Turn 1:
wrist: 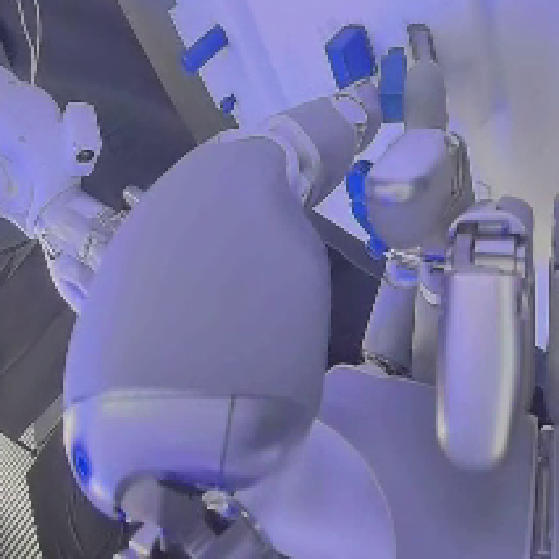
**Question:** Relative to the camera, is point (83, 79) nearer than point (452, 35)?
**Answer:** no

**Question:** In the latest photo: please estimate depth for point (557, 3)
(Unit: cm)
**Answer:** ~7.1 cm

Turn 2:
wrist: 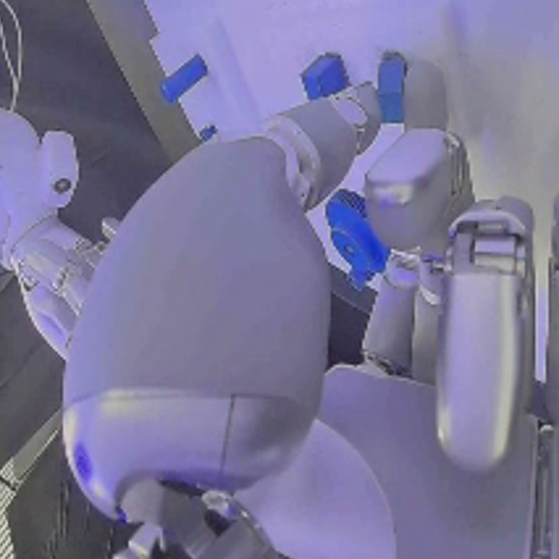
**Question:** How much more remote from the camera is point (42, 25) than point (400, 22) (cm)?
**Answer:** ~72.8 cm

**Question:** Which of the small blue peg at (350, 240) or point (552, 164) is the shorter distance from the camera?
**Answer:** point (552, 164)

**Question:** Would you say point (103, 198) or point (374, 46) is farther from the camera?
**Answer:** point (103, 198)

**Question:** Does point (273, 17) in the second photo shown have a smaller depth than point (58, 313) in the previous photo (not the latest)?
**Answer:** yes

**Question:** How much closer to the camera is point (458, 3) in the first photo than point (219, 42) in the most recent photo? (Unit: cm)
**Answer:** 12.9 cm

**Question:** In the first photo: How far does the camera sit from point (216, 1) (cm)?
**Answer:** ~23.8 cm

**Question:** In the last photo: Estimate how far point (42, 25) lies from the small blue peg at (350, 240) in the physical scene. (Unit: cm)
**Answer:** ~113.3 cm

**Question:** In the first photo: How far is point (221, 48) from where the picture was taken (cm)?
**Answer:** ~25.5 cm

